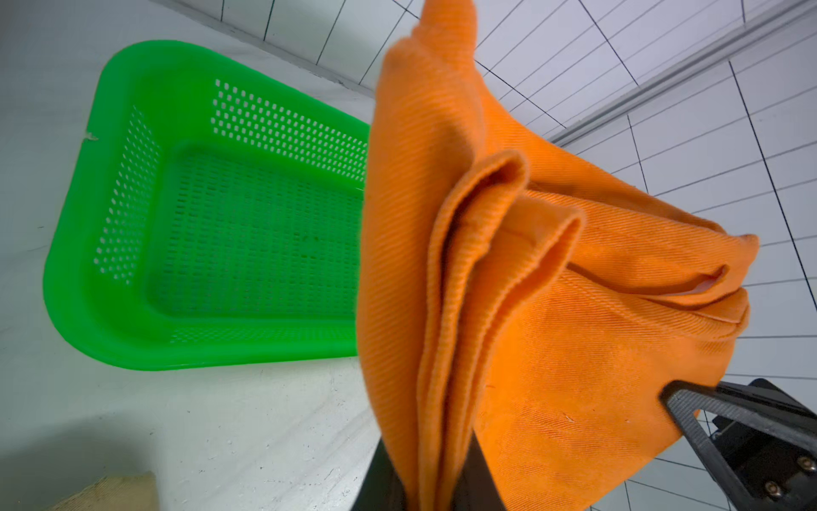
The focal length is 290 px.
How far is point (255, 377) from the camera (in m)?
0.322
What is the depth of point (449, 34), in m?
0.070
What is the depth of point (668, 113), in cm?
60.7
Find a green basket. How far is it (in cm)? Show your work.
Location: (132, 265)
Endpoints: (196, 367), (215, 52)
Size in the image = √((215 - 196)² + (367 - 52)²) = 316 px
Actual size ≈ 27.0 cm
Distance = focal length × actual size / size in the image = 290 × 27.0 / 316 = 24.8 cm
